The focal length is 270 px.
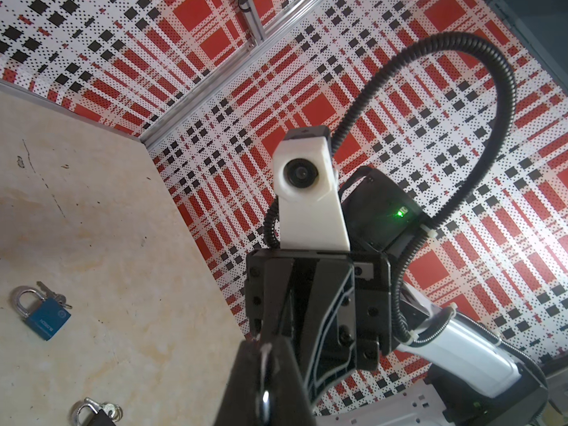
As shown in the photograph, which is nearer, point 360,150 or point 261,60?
point 360,150

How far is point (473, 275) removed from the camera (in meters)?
0.684

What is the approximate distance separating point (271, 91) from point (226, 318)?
59.3cm

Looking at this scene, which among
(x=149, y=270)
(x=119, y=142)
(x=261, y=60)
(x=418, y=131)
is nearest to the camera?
(x=149, y=270)

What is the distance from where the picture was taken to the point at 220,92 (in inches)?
31.31

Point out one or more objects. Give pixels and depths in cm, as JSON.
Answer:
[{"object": "silver key", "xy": [265, 401], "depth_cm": 6.9}, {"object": "blue padlocks", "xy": [43, 316], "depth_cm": 30.1}, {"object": "loose black padlock", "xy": [93, 419], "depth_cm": 30.2}]

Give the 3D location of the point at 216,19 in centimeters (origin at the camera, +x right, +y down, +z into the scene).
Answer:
(-16.5, -43.7, 62.3)

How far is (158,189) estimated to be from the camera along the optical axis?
27.80 inches

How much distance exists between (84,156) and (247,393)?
621 mm

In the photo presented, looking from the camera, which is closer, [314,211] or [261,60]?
[314,211]

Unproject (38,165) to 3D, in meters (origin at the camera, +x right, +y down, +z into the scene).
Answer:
(-0.405, -0.073, 0.410)

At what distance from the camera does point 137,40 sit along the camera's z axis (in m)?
0.557

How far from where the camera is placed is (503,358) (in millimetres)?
360

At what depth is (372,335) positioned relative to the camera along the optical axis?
0.183 meters

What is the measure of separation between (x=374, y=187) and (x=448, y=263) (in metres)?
0.565

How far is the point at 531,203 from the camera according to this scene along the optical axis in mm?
662

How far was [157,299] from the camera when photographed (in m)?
0.498

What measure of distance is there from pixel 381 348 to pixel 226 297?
2.180 feet
